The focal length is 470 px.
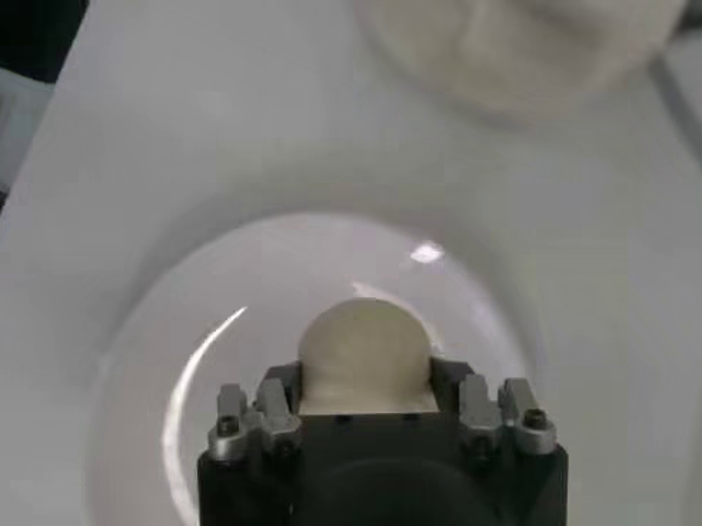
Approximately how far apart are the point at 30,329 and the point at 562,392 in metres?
0.406

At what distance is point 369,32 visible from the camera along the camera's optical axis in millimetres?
386

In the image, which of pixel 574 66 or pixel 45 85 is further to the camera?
pixel 45 85

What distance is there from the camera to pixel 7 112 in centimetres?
79.0

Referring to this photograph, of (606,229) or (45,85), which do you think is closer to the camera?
(606,229)

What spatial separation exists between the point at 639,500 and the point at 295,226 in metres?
0.372

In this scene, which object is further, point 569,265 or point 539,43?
point 569,265

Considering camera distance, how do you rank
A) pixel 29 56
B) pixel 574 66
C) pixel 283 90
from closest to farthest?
pixel 574 66
pixel 283 90
pixel 29 56

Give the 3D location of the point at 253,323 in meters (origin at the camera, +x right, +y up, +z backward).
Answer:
(-0.070, -0.044, -0.340)

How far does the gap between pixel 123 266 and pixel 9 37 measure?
664 millimetres

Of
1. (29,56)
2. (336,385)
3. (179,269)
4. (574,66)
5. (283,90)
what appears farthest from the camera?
(29,56)

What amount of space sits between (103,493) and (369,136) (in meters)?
0.316

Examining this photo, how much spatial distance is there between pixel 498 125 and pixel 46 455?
42.1 cm

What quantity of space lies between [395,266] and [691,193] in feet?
0.997

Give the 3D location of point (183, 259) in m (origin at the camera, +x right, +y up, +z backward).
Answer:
(-0.113, 0.002, -0.318)

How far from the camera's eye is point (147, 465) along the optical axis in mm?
317

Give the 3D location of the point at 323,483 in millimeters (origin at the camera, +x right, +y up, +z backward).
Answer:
(-8, -63, -134)

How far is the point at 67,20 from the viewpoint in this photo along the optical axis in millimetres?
819

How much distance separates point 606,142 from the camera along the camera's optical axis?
421mm

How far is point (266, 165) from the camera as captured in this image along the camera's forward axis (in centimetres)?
36.0

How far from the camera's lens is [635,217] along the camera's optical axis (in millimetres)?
420

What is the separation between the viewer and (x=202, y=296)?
326 mm

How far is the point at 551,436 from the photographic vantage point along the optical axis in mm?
151
